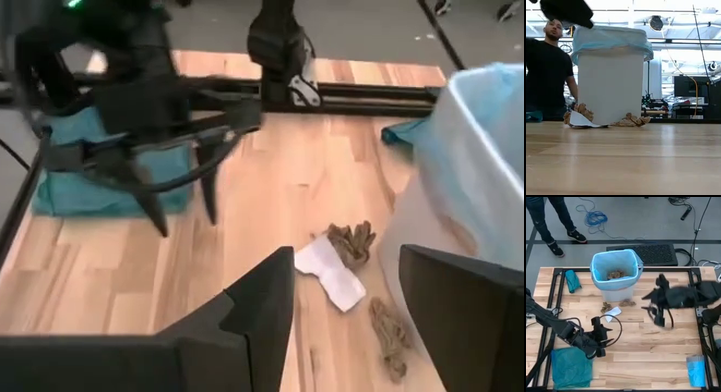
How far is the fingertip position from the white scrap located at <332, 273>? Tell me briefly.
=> Around 39.5 cm to the white scrap located at <332, 273>.
